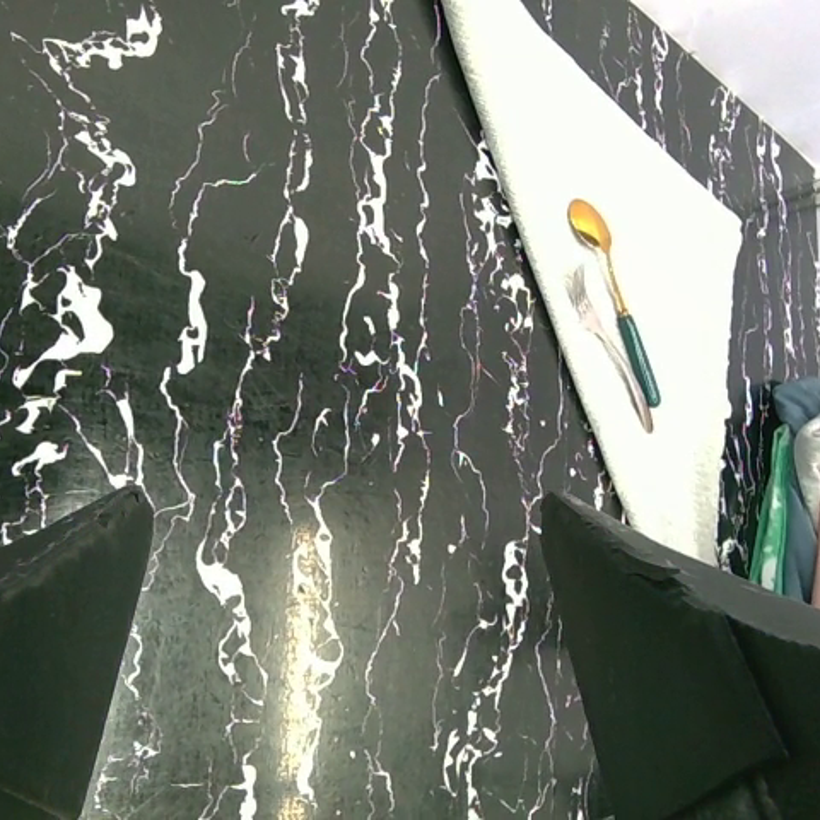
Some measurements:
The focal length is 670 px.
What lateral correction lines the TCP up with the fork at column 578, row 286?
=> 6.8 inches right
The fork at column 578, row 286: how far in front of the fingers, along the direction the hand points?
=> 13.1 inches
